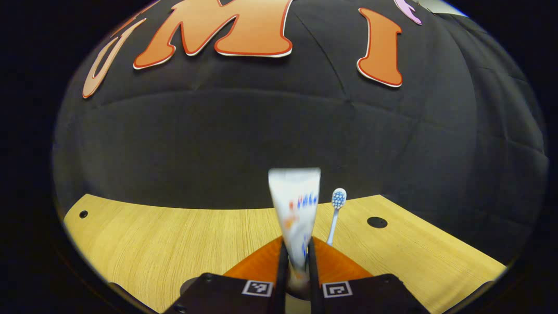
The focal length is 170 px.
Q: What is the true 3D distance from the surface at 320,103 to the surface at 429,197?
A) 717 millimeters
B) 337 millimeters
A: A
Q: If I'm looking through this camera, how far away is the surface at 191,188?
A) 380 millimeters
B) 244 millimeters
A: A
Q: The surface at 191,188 from the surface at 388,223, distance?
A) 534 millimeters
B) 303 millimeters
C) 172 millimeters
A: A
Q: How far is the surface at 251,104 from me, looking through this camera?
A) 709 millimeters
B) 154 millimeters
C) 331 millimeters
D) 1522 millimeters
A: C
Q: Range to the surface at 320,103?
A) 234 millimeters
B) 351 millimeters
A: B
Q: Am I right that the surface at 388,223 is closer to the camera than the surface at 429,197, or not?
A) No
B) Yes
A: B
Q: Please tell me the depth of the surface at 358,142 as seen from the camera.
A) 406 millimeters
B) 225 millimeters
A: A
